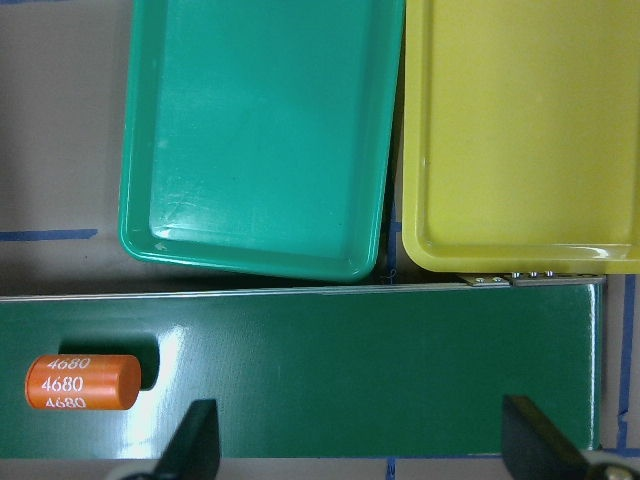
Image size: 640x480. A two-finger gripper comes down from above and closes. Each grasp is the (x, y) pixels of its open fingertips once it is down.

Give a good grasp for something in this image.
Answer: [[86, 341], [90, 414]]

